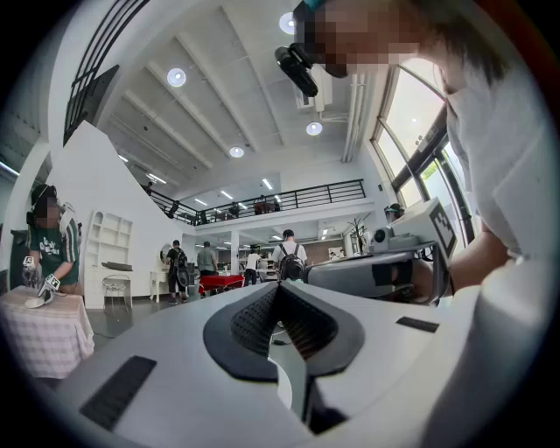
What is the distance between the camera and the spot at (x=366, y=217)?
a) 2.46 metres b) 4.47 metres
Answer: b
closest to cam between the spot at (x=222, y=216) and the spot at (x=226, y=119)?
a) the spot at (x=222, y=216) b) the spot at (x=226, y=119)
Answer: b
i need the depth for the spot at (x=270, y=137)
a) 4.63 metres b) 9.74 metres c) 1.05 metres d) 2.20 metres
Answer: a
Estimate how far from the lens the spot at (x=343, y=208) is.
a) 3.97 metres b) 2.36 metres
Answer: a
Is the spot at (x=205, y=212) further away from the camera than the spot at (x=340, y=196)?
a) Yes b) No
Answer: a
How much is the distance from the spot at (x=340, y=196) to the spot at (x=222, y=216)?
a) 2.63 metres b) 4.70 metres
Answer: b
